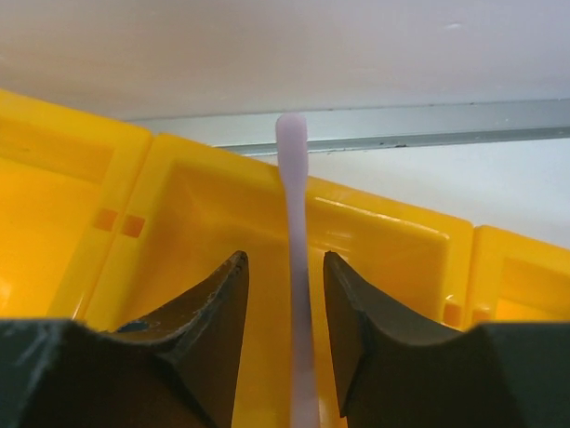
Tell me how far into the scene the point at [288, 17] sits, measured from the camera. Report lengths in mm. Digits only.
150

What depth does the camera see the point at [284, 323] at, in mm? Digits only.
185

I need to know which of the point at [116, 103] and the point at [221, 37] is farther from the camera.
point at [116, 103]

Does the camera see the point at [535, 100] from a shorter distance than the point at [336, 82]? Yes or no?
No

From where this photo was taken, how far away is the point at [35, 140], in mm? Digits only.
131

